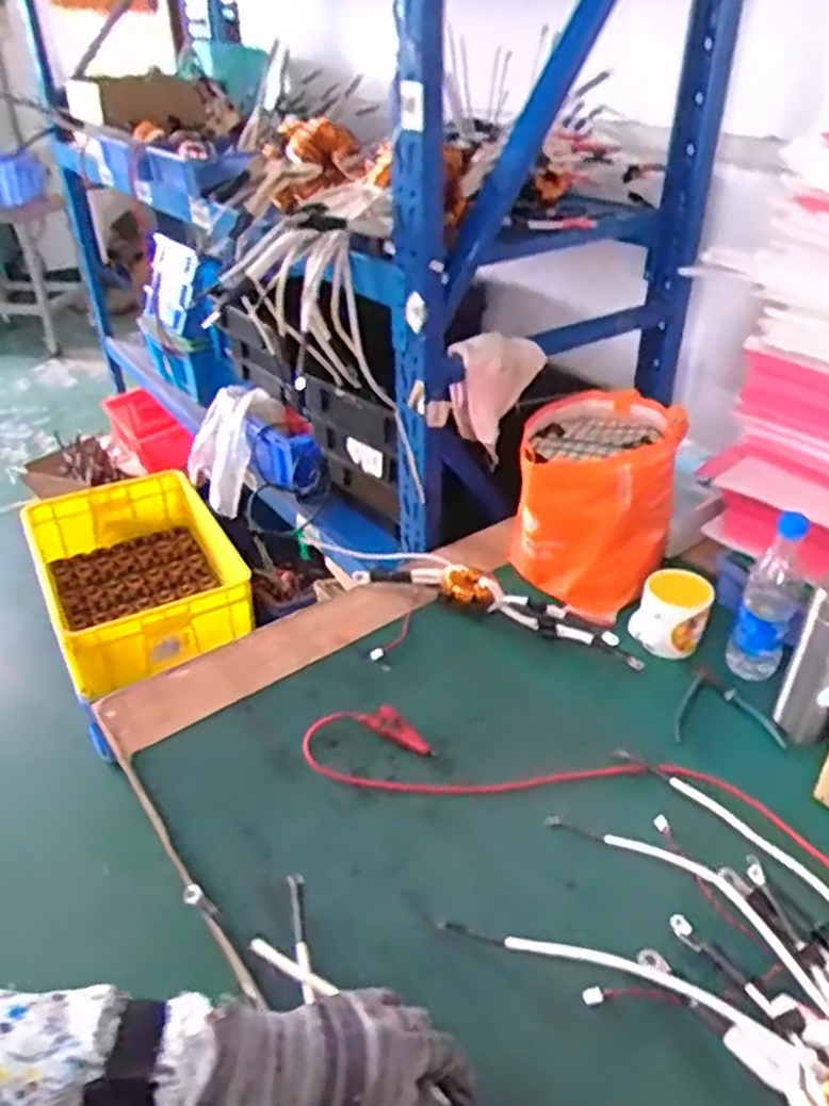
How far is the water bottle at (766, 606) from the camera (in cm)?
95.4
